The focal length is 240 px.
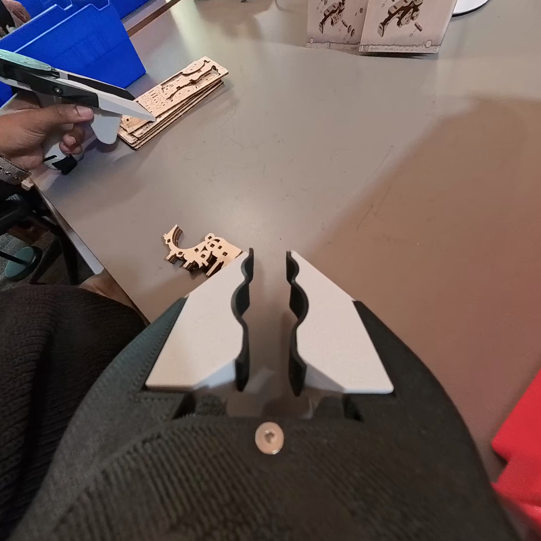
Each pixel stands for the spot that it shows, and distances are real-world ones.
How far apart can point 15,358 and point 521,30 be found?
537mm

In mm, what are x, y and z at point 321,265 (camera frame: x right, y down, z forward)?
(39, -4, 178)

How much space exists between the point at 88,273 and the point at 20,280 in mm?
547

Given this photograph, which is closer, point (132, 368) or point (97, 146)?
point (132, 368)

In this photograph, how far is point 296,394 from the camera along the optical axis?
4.99 inches

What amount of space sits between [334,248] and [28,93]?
0.396m

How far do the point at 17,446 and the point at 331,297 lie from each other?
207 millimetres

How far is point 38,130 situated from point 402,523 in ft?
1.447

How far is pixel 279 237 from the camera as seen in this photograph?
20.1 centimetres

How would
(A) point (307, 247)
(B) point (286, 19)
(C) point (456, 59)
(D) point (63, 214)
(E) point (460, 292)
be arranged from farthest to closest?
(B) point (286, 19) > (D) point (63, 214) > (C) point (456, 59) > (A) point (307, 247) > (E) point (460, 292)

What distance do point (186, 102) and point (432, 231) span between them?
0.361 meters

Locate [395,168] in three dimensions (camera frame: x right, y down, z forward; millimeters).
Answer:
(106, -87, 202)

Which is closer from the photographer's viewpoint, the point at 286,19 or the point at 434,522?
the point at 434,522

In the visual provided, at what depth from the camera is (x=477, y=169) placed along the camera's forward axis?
7.11 inches

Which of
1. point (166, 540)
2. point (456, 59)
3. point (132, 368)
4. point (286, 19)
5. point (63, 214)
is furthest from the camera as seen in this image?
point (286, 19)

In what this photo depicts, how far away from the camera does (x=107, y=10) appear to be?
1.253ft

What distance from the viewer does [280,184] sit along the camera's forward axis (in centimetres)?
23.0

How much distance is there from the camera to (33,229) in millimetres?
1463

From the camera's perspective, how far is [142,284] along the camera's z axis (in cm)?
21.6

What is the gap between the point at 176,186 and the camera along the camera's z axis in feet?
0.893

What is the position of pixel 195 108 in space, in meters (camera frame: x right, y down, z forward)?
(-0.107, -0.233, 0.347)

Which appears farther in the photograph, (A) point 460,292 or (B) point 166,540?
(A) point 460,292

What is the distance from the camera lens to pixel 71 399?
0.180 metres
